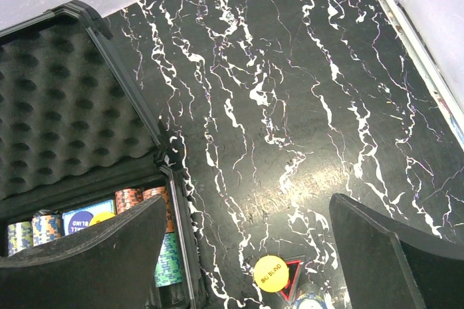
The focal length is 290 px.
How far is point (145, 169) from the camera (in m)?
0.421
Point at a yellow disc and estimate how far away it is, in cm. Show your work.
Pixel: (270, 268)
Edge pixels: (271, 255), (271, 292)
Size in the image = 292 - 255 = 37 px
True size ≈ 4.8 cm
Depth = focal length × true size / size in the image = 290 × 4.8 / 37 = 37.6 cm
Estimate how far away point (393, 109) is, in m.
0.424
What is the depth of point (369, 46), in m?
0.452
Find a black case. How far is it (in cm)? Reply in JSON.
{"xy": [68, 135], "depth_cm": 40.5}
